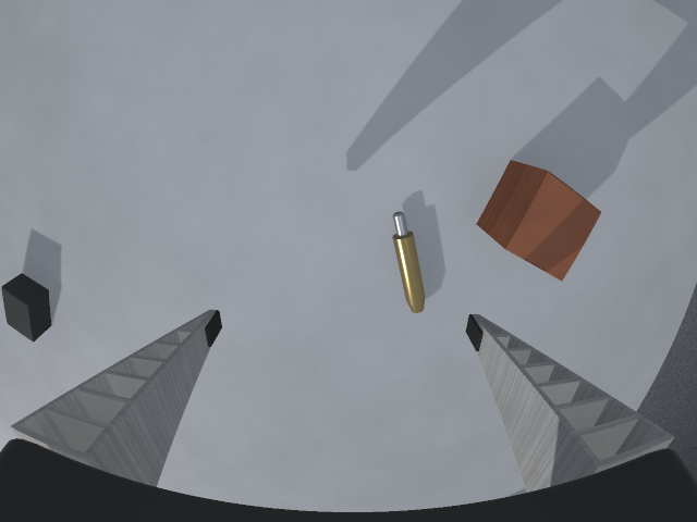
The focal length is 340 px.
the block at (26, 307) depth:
6.1 inches
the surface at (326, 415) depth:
8.4 inches
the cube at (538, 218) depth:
4.9 inches
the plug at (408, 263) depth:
6.3 inches
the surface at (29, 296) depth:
6.3 inches
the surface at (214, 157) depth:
5.9 inches
